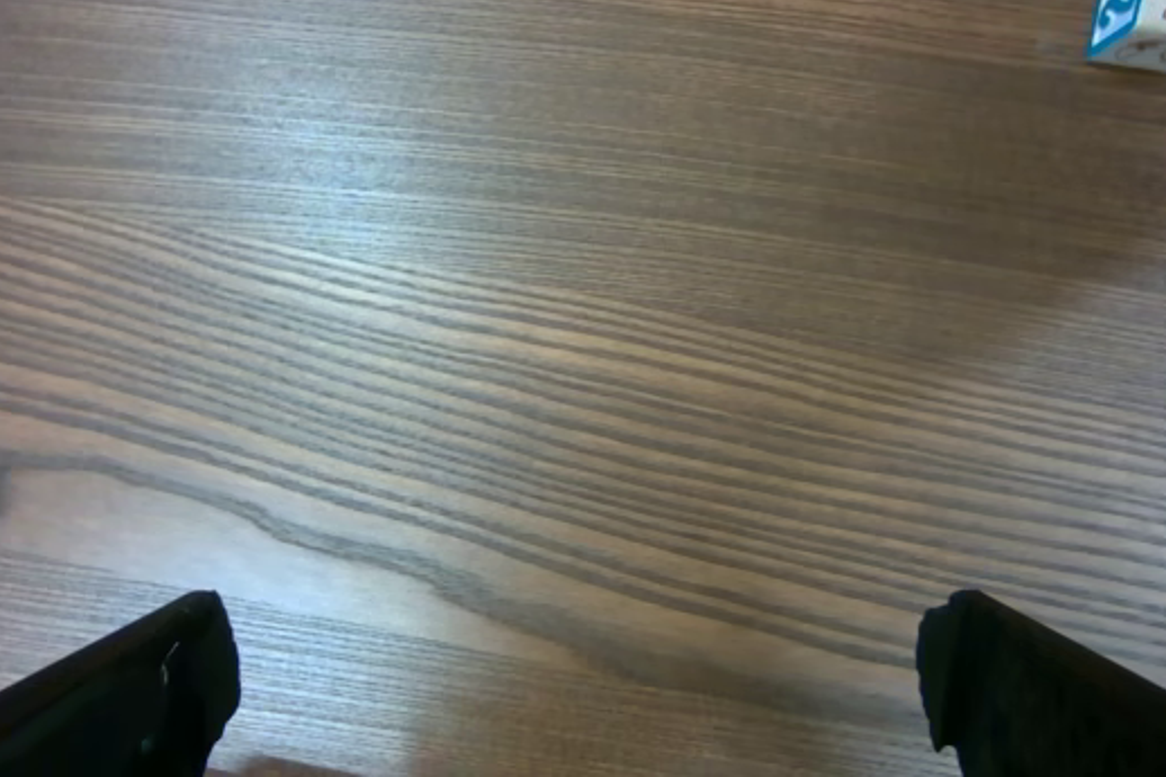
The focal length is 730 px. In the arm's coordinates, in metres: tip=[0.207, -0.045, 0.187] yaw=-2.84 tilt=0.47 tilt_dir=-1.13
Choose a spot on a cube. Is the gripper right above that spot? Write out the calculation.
Cube: at (1164, 3)
Going straight down, the gripper lands at: (620, 462)
Gap right in the picture ≈ 0.187 m
Gap up in the picture ≈ 0.166 m
Picture right, in the arm's axes = (cos(yaw), sin(yaw)) = (cos(-2.84), sin(-2.84)) = (-0.955, -0.297)
Picture up, in the arm's axes = (-sin(yaw), cos(yaw)) = (0.297, -0.955)
Move = gap right × picture right + gap up × picture up = 0.187 × (-0.955, -0.297) + 0.166 × (0.297, -0.955) = (-0.129, -0.214) m
Goal = tip + move = (0.207, -0.045) + (-0.129, -0.214) = (0.078, -0.259) m
Distance to move = √((-0.129)² + (-0.214)²) = 0.250 m
Lined up (within 0.02 m)? 0.250 ≥ 0.02, so no
